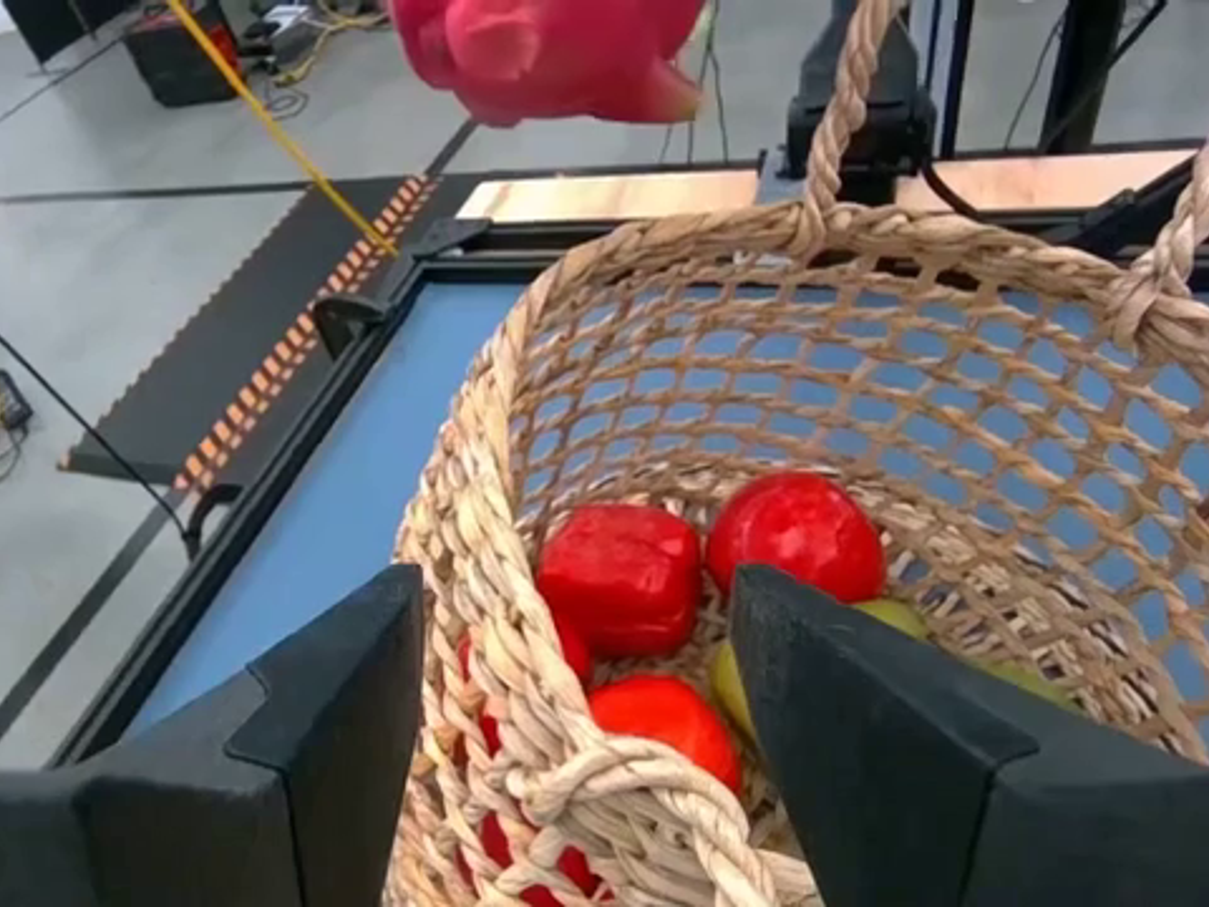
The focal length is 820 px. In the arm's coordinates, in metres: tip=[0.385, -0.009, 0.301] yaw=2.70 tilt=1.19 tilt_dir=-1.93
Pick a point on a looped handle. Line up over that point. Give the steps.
Looped handle: pixel (633, 804)
Going straight down, the gripper lands at: (646, 880)
Error right in the picture ≈ 0.000 m
Error up in the picture ≈ 0.010 m
Picture right, in the arm's axes = (cos(yaw), sin(yaw)) = (cos(2.70), sin(2.70)) = (-0.904, 0.427)
Picture up, in the arm's axes = (-sin(yaw), cos(yaw)) = (-0.427, -0.904)
Move = error right × picture right + error up × picture up = 0.000 × (-0.904, 0.427) + 0.010 × (-0.427, -0.904) = (-0.004, -0.009) m
Goal = tip + move = (0.385, -0.009) + (-0.004, -0.009) = (0.381, -0.018) m
Length of the move = √((-0.004)² + (-0.009)²) = 0.010 m
Lined up to begin with (within 0.02 m)? 0.010 < 0.02, so yes
